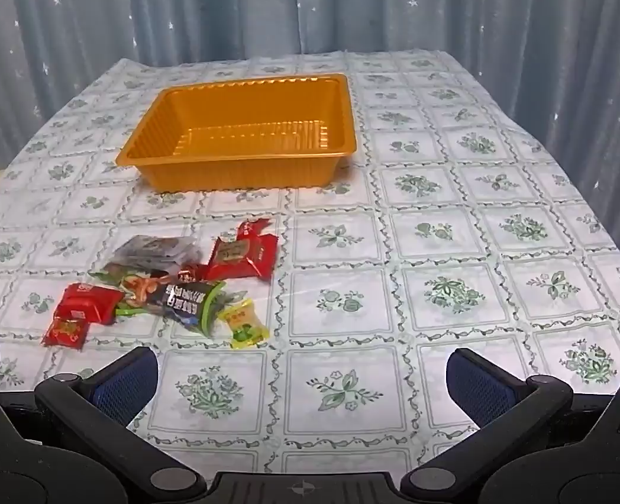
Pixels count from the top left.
What's the length of the vector from the spot at (600,172) to the spot at (436,182)? [millimeters]
approximately 1082 millimetres
For this image, is the spot at (390,359) less than 160 millimetres away from the camera? Yes or no?
no
As seen in the photo, which lies farther from the camera: the spot at (436,182) or the spot at (600,172)?
the spot at (600,172)
